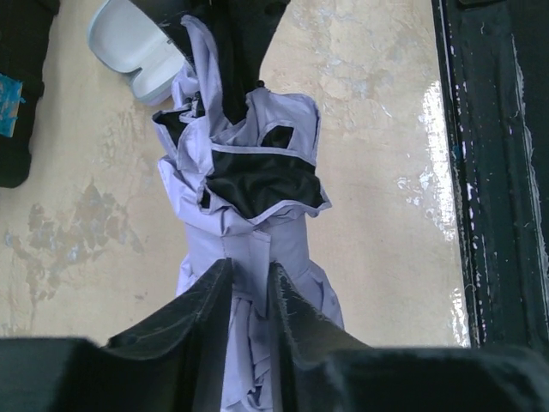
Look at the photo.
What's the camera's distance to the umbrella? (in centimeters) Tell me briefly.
Roughly 13.9 cm.
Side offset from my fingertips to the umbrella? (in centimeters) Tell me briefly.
Estimate: 0.3 cm to the left.
